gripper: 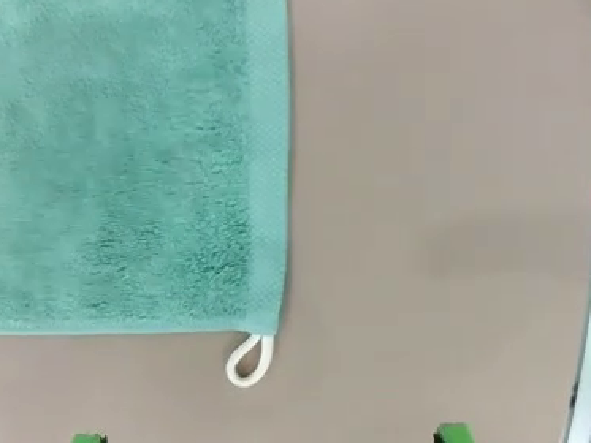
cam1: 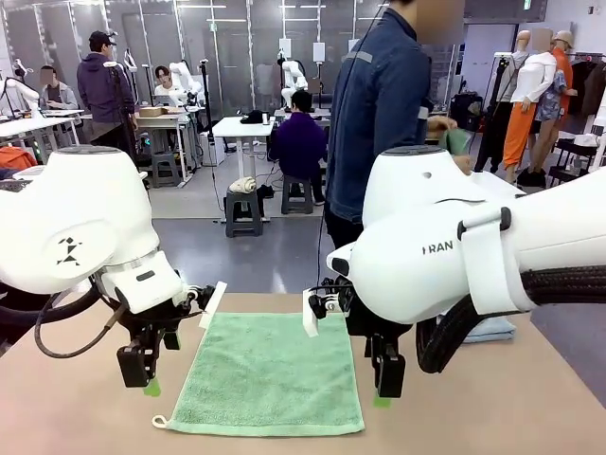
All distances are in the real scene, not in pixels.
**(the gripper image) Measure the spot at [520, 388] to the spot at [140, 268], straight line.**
8.2 inches

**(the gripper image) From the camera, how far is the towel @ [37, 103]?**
10.0 inches

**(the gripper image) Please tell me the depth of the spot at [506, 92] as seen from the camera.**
10.0 inches

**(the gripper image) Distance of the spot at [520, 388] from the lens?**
11.2 inches

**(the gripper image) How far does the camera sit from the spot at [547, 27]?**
9.7 inches

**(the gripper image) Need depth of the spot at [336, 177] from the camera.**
10.3 inches

